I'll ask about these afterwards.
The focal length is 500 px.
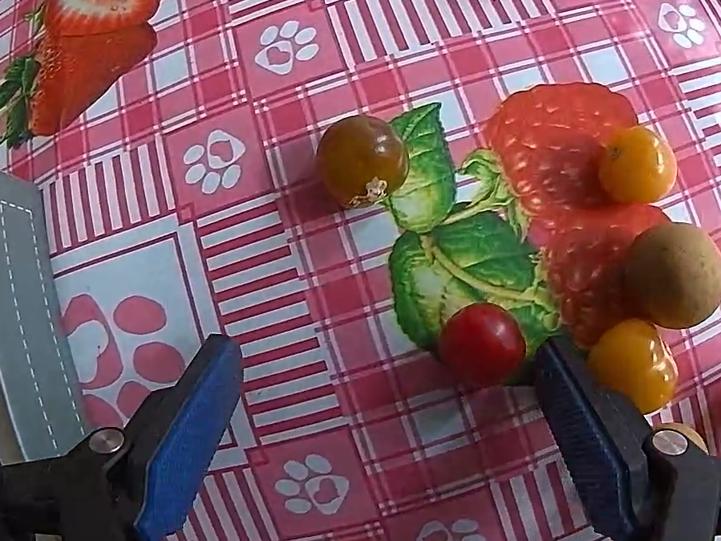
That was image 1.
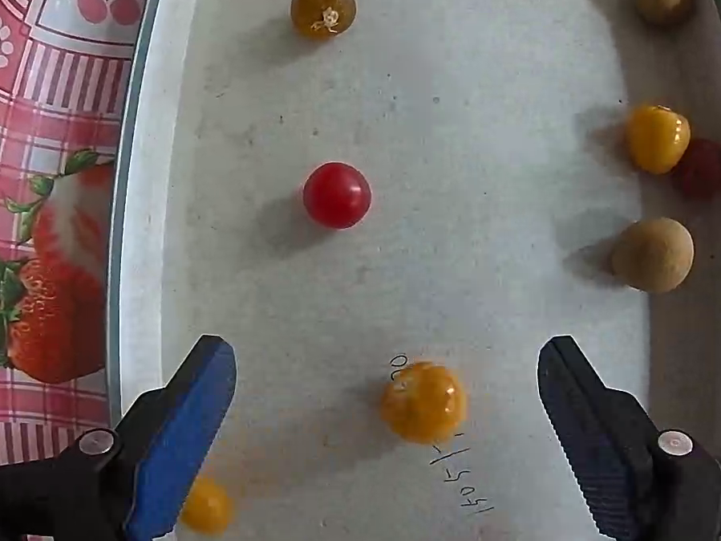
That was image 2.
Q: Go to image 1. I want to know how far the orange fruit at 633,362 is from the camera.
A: The depth is 10.0 cm.
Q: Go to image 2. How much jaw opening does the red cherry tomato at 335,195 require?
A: It's about 2.1 cm across.
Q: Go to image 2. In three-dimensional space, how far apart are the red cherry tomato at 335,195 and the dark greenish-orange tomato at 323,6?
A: That's roughly 6.6 cm.
